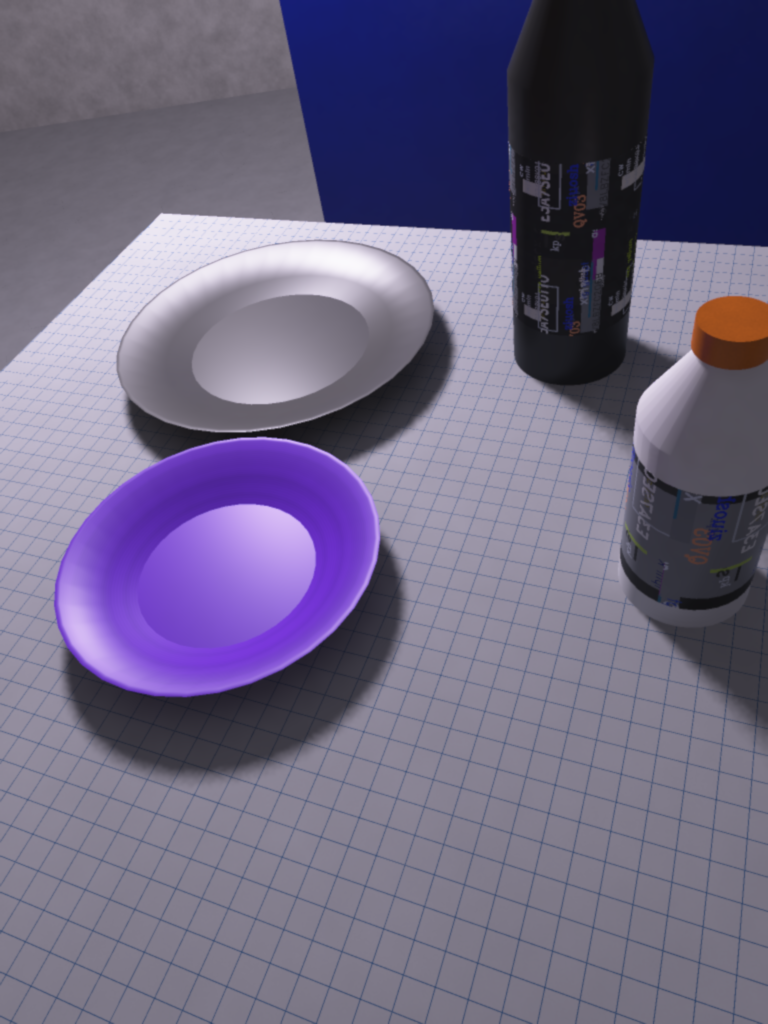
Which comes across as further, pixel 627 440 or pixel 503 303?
pixel 503 303

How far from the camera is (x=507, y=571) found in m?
0.44

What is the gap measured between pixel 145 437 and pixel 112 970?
33.8cm

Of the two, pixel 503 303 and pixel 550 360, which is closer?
pixel 550 360

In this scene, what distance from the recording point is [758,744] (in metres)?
0.36

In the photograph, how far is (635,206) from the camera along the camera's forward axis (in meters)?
0.46

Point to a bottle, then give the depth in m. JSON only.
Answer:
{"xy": [701, 473], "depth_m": 0.328}

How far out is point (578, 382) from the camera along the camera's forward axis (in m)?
0.54

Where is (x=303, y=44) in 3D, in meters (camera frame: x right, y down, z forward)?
(-0.097, -0.564, 0.977)

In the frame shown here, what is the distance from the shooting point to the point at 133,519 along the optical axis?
491 millimetres

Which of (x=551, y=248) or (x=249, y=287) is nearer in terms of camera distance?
(x=551, y=248)

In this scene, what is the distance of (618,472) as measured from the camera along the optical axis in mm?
480

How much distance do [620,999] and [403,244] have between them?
0.57 metres

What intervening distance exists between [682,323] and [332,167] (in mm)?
673

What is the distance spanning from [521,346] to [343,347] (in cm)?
13.4

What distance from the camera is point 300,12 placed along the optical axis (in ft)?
3.12

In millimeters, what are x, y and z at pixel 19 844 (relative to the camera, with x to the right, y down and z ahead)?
(-169, 154, 375)

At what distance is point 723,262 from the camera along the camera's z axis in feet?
2.00
